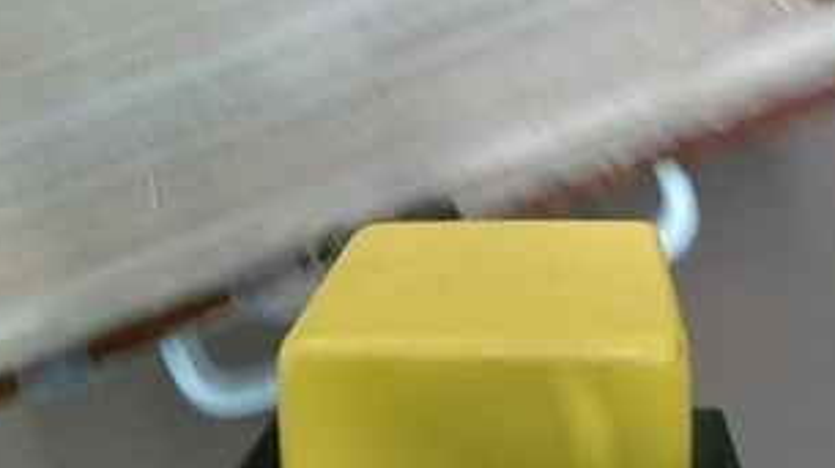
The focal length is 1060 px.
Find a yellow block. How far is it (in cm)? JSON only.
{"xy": [480, 376], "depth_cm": 12.5}
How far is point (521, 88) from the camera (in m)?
0.340
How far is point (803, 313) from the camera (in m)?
0.472
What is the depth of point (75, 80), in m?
0.337
